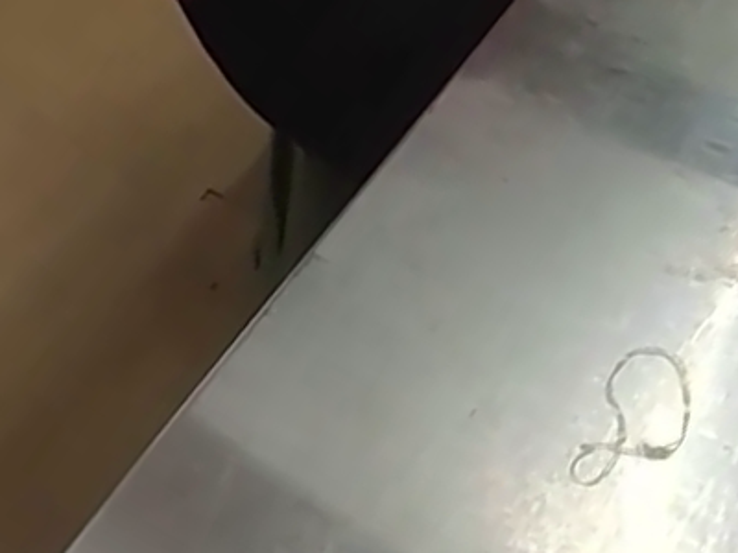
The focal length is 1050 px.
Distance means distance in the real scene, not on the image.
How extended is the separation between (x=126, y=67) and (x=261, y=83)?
773mm

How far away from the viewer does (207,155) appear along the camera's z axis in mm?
1439

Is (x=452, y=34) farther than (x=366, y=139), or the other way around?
(x=366, y=139)

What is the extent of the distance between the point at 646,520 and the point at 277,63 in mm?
490

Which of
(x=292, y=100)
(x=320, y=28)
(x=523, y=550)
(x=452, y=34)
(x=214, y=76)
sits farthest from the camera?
(x=214, y=76)

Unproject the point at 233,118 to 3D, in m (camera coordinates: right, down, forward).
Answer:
(-0.179, -0.209, 1.386)

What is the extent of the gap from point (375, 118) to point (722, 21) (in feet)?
0.706

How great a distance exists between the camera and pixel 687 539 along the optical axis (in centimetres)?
32.3

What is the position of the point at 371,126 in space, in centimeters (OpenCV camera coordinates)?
(0.2, -9.7, 67.2)

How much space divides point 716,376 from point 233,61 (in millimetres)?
553

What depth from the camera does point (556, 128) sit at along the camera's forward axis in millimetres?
472

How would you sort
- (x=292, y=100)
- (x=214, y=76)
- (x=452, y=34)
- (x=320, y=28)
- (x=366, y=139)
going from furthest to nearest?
(x=214, y=76) → (x=292, y=100) → (x=366, y=139) → (x=320, y=28) → (x=452, y=34)

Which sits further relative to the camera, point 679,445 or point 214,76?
point 214,76

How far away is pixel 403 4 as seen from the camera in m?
0.560

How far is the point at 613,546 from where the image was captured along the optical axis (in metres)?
0.321

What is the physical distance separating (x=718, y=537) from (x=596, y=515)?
3.7cm

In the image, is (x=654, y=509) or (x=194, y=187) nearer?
(x=654, y=509)

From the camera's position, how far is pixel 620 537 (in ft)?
1.062

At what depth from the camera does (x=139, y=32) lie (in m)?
1.484

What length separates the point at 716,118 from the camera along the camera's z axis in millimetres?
589

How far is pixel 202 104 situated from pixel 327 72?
0.802m

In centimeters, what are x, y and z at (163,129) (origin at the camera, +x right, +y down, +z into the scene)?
(-29.2, -20.8, 148.5)

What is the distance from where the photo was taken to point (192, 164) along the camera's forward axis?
145.3 centimetres
